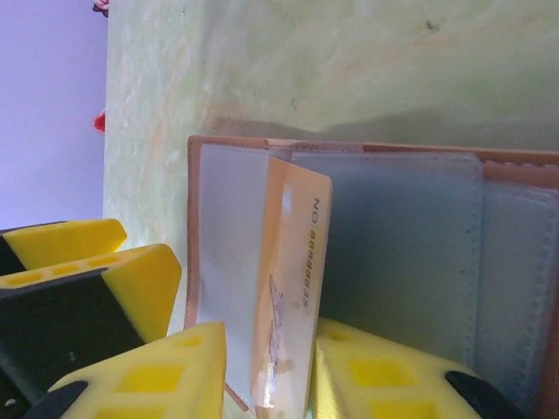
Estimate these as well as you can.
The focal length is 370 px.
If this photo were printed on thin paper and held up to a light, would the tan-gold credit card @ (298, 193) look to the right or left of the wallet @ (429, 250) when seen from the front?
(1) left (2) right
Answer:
(1) left
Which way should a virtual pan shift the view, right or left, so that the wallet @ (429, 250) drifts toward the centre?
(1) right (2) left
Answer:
(1) right
